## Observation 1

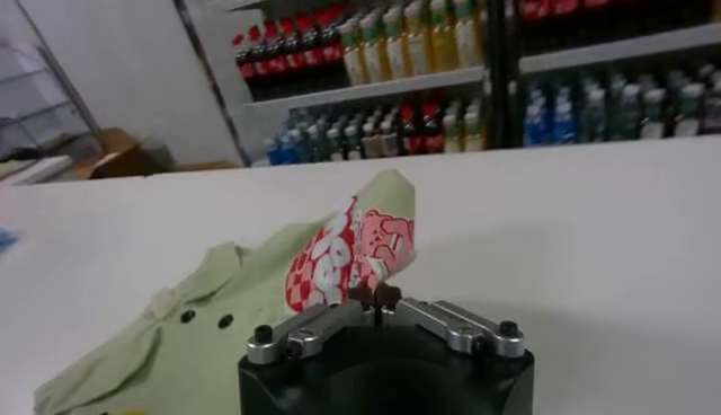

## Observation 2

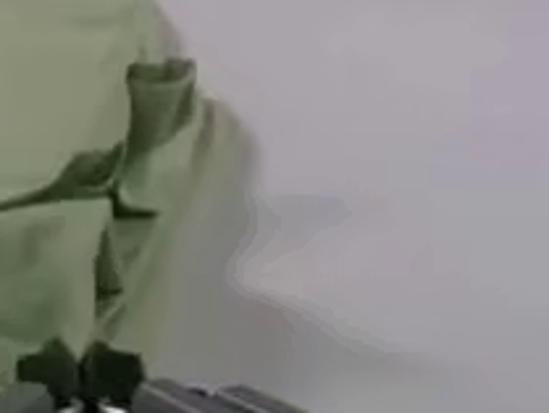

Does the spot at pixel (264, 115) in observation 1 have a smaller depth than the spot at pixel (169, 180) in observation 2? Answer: no
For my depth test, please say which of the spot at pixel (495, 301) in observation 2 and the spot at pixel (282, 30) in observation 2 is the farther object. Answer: spot at pixel (282, 30) in observation 2
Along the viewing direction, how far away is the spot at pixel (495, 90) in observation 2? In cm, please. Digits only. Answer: 49
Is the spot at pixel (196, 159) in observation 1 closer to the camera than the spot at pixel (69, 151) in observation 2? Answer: no
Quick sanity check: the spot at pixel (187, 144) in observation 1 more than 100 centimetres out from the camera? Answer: yes
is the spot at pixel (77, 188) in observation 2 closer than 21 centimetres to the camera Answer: no
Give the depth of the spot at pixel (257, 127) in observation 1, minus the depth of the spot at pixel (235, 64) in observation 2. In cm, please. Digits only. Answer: 115
